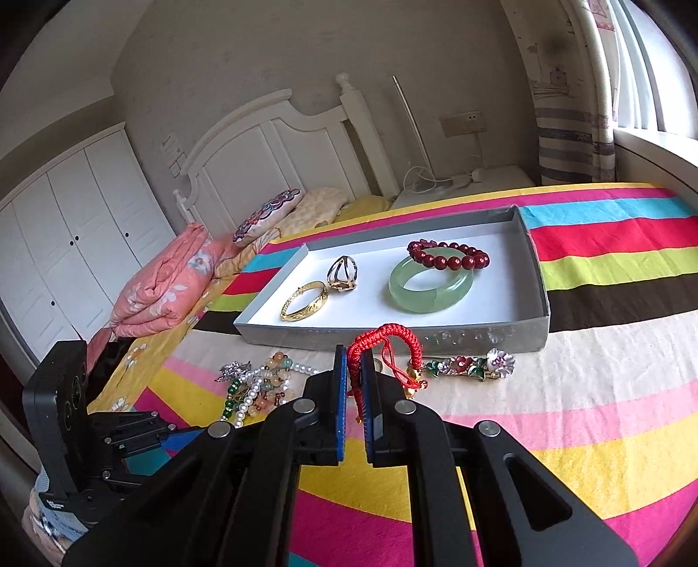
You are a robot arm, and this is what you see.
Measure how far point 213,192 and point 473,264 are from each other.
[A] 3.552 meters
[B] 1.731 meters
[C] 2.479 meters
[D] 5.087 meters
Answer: B
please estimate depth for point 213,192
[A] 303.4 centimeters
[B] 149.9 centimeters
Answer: B
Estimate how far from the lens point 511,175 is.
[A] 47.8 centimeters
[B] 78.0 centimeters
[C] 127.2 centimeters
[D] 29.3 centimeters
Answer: B
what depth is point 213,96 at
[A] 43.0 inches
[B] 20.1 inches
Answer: A
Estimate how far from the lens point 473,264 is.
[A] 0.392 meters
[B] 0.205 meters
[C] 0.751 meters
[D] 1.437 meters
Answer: B
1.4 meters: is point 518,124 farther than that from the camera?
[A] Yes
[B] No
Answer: B
